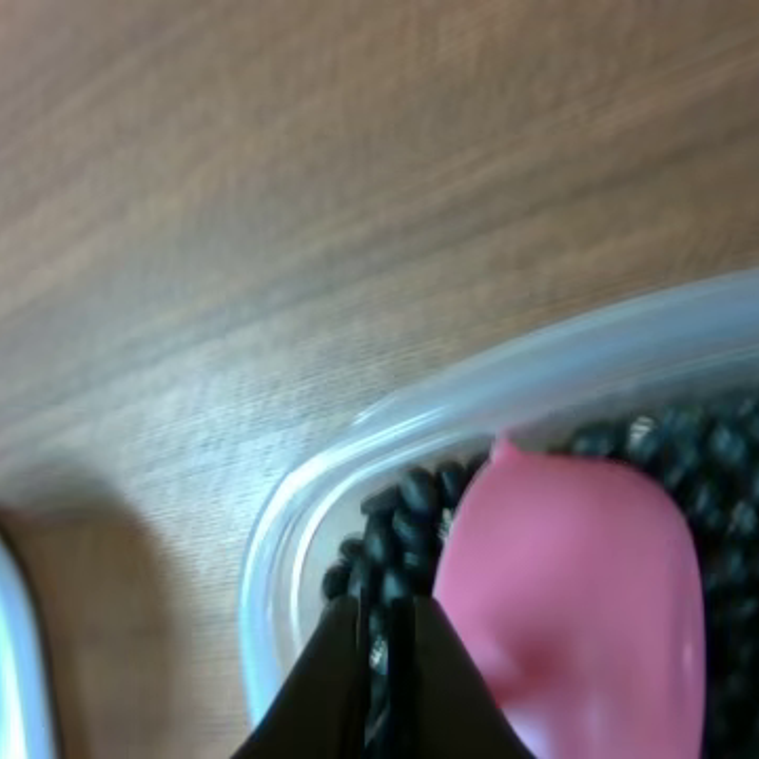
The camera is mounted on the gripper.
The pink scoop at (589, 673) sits 5.3 cm from the gripper's fingertips.
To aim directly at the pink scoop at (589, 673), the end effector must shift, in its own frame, down.
